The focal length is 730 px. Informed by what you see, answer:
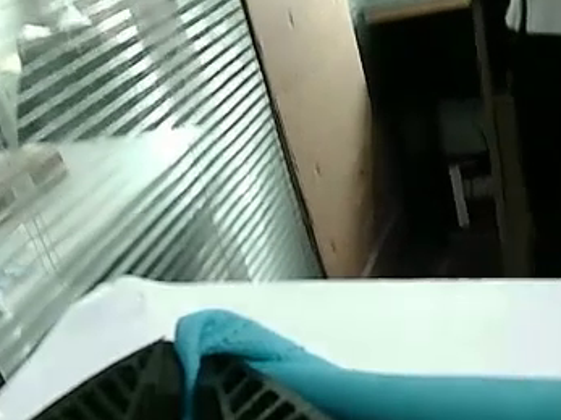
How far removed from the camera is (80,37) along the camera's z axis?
3.352ft

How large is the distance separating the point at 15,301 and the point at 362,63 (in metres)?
1.32

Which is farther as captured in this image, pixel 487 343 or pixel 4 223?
pixel 4 223

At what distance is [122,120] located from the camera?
1.10 meters

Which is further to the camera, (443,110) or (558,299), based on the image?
(443,110)

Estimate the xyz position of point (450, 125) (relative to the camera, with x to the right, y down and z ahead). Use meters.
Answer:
(0.506, -0.253, 2.251)

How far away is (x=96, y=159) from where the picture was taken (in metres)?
1.04

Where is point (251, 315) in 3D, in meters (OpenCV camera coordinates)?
(-0.028, 0.103, 0.704)

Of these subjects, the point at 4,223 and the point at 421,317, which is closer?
the point at 421,317

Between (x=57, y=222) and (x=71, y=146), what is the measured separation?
0.11m

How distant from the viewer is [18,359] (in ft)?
2.85

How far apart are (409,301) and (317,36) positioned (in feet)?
3.79

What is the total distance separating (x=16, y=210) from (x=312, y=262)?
0.91 metres

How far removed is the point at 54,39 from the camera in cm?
97.3

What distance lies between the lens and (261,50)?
4.852ft

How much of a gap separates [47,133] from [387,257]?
1.27m

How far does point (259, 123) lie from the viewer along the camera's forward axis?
4.932 feet

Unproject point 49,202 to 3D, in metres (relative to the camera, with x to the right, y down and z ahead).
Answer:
(-0.305, -0.010, 0.945)

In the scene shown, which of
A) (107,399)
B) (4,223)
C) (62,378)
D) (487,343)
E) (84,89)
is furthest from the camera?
(84,89)

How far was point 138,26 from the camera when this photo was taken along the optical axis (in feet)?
3.77

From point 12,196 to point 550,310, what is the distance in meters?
0.62

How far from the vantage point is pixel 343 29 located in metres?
1.85

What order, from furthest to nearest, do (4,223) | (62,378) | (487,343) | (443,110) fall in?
(443,110) → (4,223) → (62,378) → (487,343)
